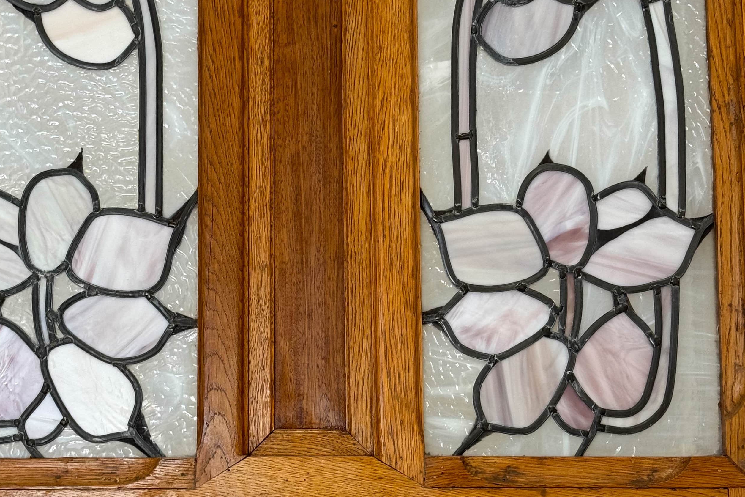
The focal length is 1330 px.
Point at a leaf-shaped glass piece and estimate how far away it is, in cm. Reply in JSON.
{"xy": [643, 254], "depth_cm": 110.6}
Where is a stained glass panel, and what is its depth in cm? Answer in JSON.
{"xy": [559, 96], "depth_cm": 112.1}
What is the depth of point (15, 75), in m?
1.121
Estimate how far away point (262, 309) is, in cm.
108.8
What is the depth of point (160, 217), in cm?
110.8
